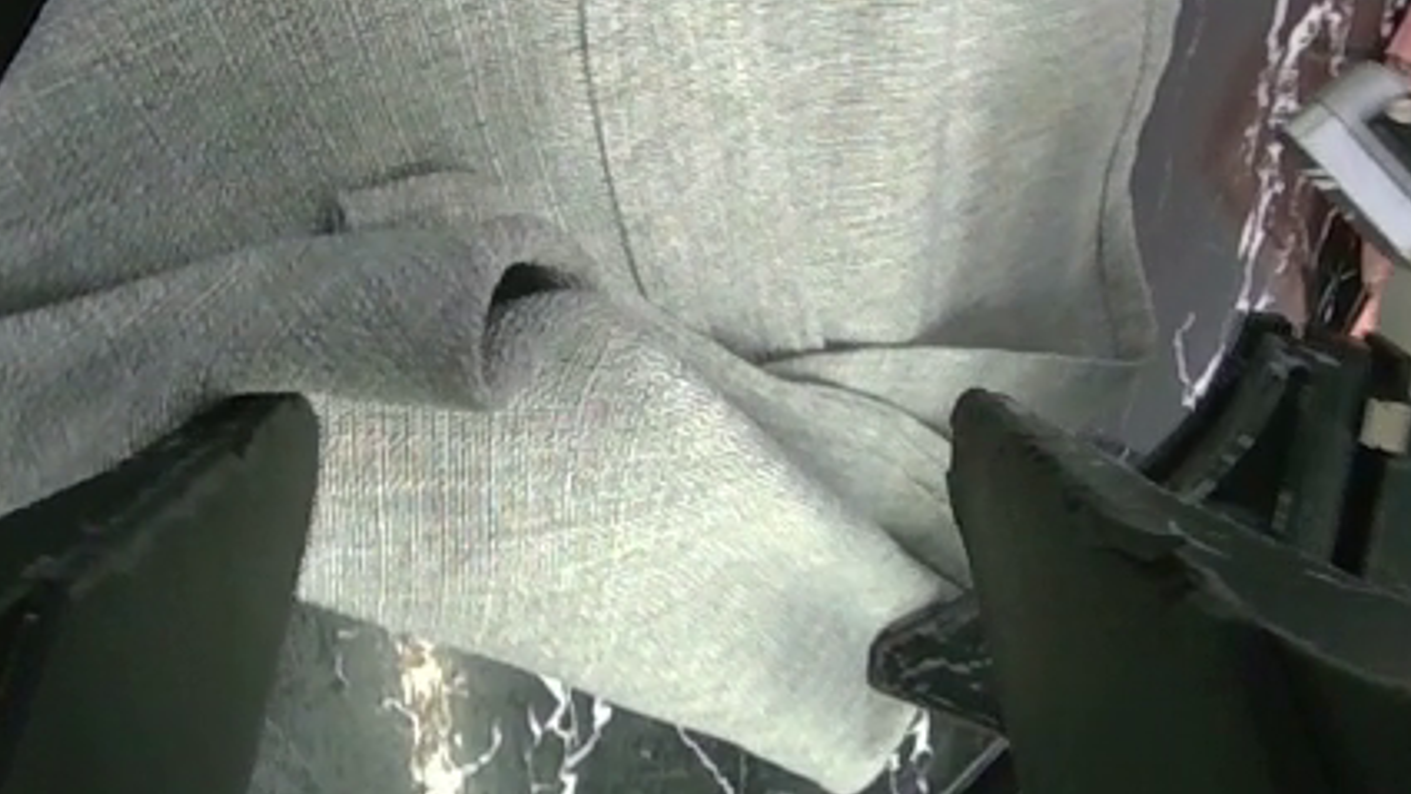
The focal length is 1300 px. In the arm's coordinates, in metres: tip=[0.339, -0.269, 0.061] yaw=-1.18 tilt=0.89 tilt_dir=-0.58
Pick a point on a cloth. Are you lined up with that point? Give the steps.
Cloth: pixel (595, 54)
Where the gripper would land if lowered straight down: (506, 338)
Offset right in the image ≈ 0.033 m
Offset up in the image ≈ 0.027 m
Image right, in the arm's axes = (cos(yaw), sin(yaw)) = (cos(-1.18), sin(-1.18)) = (0.381, -0.925)
Image up, in the arm's axes = (-sin(yaw), cos(yaw)) = (0.925, 0.381)
Move = offset right * image right + offset up * image up = 0.033 * (0.381, -0.925) + 0.027 * (0.925, 0.381) = (0.038, -0.020) m
Target = tip + move = (0.339, -0.269) + (0.038, -0.020) = (0.377, -0.289) m
Length of the move = sqrt(0.038^2 + (-0.020)^2) = 0.043 m
Lined up (within 0.02 m)? 0.043 >= 0.02, so no
